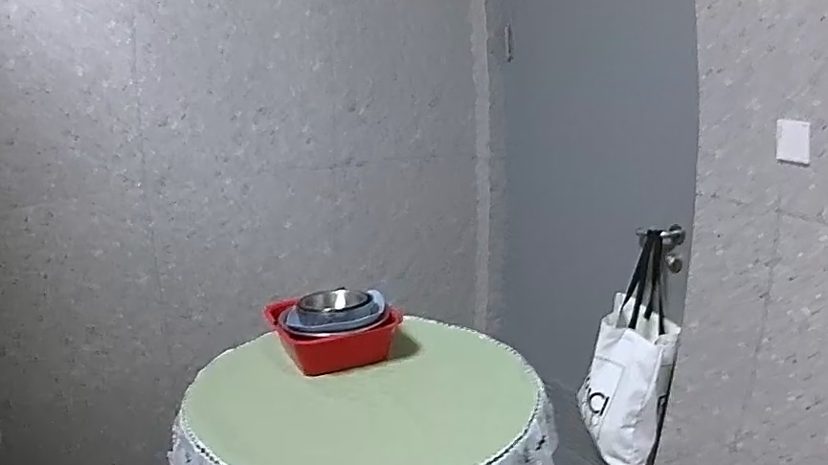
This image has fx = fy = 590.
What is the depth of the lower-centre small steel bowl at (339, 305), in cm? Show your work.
Actual span ~ 13.0 cm
Edges: (298, 311), (371, 300)
Span in pixels = sqrt((371 - 298)**2 + (311 - 300)**2) = 74 px
Depth = focal length * actual span / span in pixels = 590 * 13.0 / 74 = 103.6 cm
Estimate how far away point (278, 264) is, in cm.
181.7
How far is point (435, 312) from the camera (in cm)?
207.5
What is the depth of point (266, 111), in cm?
167.0
